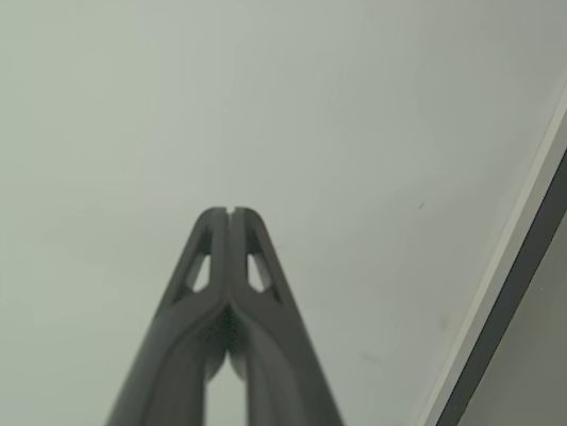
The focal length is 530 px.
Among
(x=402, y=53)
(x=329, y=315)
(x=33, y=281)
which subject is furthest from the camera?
(x=329, y=315)

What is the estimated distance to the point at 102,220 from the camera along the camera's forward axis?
2.018 ft

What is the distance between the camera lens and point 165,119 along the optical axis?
55.8cm

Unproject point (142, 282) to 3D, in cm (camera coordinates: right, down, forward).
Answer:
(-18.9, 9.2, 67.4)

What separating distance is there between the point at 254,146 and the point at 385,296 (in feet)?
0.994

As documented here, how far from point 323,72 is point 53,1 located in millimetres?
283

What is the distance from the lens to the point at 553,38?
579 millimetres

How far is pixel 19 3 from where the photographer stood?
0.470 meters

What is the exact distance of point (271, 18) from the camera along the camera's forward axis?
1.699ft

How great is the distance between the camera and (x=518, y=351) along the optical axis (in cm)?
79.9

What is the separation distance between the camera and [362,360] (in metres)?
0.812

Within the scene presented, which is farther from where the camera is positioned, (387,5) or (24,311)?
(24,311)

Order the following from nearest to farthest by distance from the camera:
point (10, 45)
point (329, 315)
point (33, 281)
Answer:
point (10, 45), point (33, 281), point (329, 315)

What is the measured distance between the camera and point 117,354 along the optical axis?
0.735 m

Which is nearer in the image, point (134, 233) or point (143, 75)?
point (143, 75)

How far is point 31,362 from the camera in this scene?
722mm

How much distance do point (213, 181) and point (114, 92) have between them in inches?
6.01

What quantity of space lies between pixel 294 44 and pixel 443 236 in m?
0.332

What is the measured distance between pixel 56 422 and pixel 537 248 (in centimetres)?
76.0

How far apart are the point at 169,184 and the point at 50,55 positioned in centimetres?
19.1

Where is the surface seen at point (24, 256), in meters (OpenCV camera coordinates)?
(-0.327, 0.054, 0.626)

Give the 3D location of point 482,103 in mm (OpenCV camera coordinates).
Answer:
(224, -125, 607)

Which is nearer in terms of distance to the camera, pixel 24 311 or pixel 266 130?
pixel 266 130
